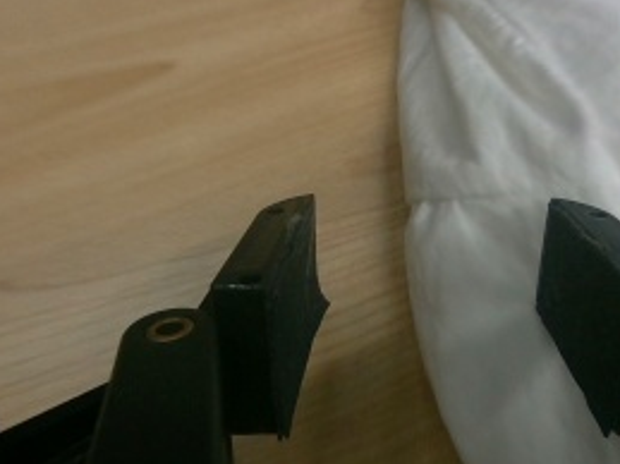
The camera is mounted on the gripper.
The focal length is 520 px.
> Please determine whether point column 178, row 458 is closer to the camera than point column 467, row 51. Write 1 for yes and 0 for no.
1
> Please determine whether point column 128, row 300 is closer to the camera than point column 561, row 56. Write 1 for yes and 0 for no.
1
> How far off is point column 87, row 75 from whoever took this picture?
0.159 m
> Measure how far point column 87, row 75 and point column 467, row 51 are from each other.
0.112 m
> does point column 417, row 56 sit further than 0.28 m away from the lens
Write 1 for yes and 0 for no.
0
